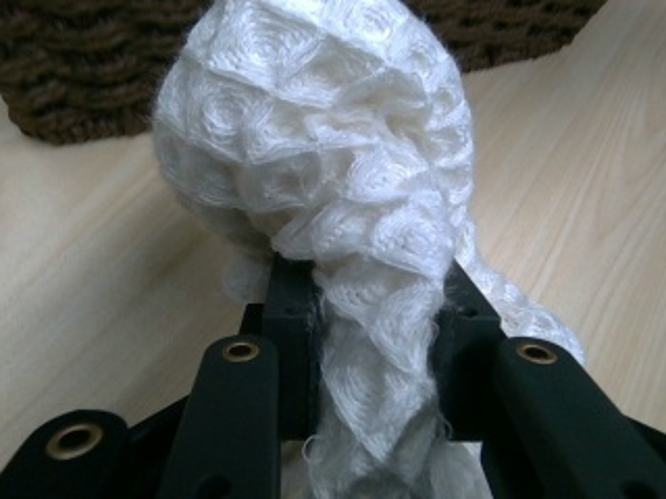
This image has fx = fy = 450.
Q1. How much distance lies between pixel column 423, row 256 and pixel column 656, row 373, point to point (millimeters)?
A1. 161

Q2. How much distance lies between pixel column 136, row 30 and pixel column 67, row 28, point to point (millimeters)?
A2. 18

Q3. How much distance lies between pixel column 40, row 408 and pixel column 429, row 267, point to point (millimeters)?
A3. 118

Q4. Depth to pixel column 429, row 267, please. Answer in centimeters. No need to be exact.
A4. 7

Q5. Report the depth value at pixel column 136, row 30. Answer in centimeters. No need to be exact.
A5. 13

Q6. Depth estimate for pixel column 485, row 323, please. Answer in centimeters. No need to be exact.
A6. 7

